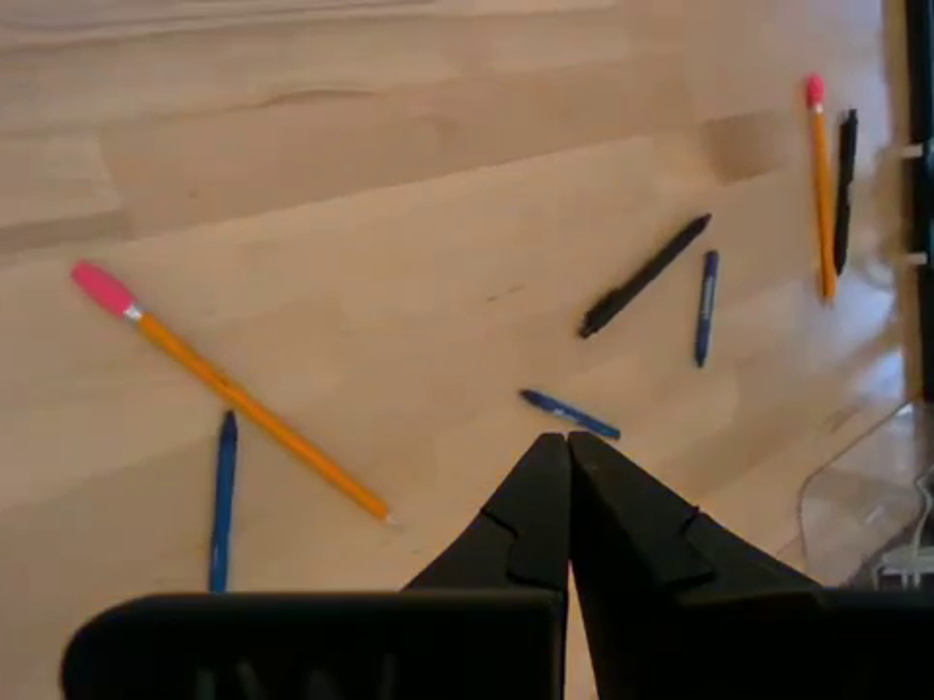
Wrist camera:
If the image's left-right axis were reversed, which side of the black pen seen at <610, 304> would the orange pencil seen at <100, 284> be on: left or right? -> right
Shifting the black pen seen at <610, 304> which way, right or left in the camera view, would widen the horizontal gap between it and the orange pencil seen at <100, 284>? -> right
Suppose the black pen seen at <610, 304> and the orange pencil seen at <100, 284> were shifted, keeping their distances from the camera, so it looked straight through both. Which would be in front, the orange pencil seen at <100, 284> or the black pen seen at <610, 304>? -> the orange pencil
